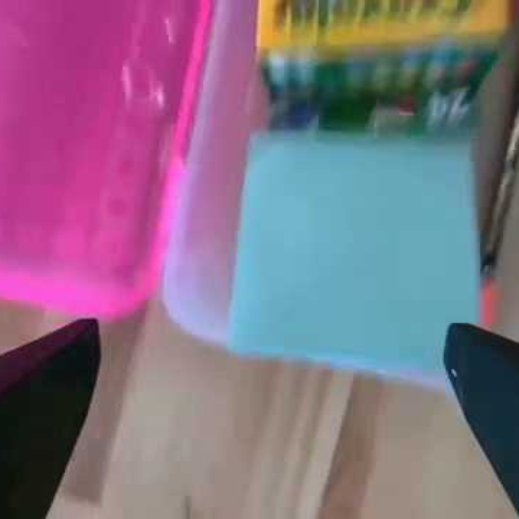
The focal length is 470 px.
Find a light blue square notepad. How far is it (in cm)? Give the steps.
Location: (358, 281)
Opposite edges: (238, 250), (478, 260)
Size in the image = sqrt((478 - 238)^2 + (260 - 250)^2) = 240 px
Physical size: about 7.4 cm
Distance from the camera = focal length * physical size / size in the image = 470 * 7.4 / 240 = 14.5 cm
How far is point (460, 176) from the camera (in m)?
0.148
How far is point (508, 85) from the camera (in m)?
0.169
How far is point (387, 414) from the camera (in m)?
0.179
